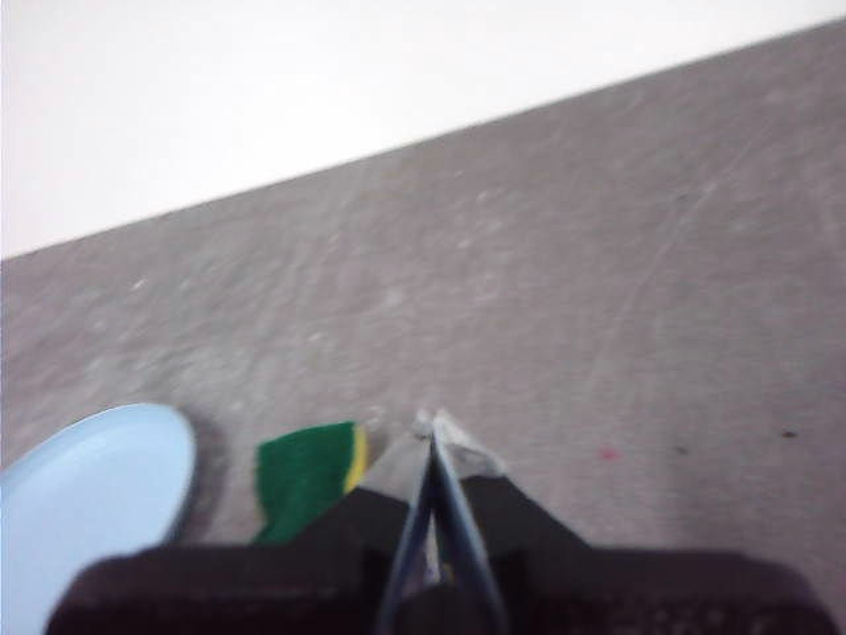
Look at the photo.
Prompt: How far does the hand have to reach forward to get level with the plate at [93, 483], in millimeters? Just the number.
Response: 268

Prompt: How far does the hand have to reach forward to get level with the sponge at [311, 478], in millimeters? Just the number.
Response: 195

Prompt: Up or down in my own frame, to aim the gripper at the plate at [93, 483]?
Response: down

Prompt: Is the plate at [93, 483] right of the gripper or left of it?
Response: left

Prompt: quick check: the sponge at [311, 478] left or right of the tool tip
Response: left

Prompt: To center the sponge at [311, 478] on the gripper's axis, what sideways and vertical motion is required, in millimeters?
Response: left by 74, then down by 149

